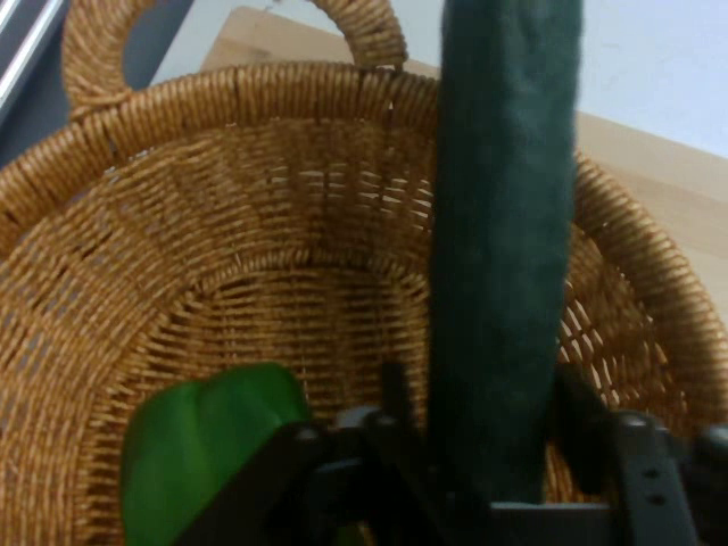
[request] distance from camera to the green pepper @ 205,456?
(A) 0.130 m
(B) 0.201 m
[reply] (B)
[request] distance from camera to pixel 89,102?
(A) 0.226 m
(B) 0.064 m
(C) 0.120 m
(D) 0.034 m
[reply] (A)
[request] distance from camera to pixel 693,164?
(A) 0.639 m
(B) 0.323 m
(C) 0.163 m
(D) 1.266 m
[reply] (B)
